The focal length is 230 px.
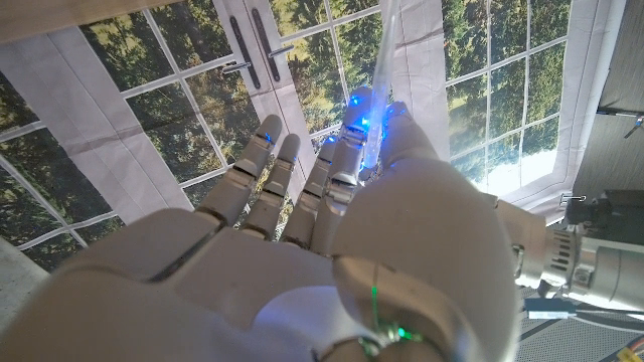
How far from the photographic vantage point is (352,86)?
541mm

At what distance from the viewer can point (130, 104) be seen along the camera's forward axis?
453mm

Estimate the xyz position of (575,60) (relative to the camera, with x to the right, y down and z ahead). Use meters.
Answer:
(0.722, -0.342, 0.653)

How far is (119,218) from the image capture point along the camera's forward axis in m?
0.534

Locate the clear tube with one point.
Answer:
[380, 74]

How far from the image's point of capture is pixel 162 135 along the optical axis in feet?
1.596

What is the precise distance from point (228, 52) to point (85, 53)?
0.247 m

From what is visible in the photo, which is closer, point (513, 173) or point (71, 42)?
point (71, 42)

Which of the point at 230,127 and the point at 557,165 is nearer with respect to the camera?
the point at 230,127

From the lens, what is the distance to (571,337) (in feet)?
3.722

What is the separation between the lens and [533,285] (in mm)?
184

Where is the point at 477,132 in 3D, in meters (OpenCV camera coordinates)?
(0.449, -0.155, 0.667)

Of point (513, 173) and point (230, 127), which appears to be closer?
point (230, 127)

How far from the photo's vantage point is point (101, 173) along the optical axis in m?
0.488

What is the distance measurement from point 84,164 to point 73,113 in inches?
3.84

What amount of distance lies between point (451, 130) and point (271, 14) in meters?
0.534

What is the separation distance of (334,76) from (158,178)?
1.512 feet

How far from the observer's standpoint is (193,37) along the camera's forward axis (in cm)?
43.6
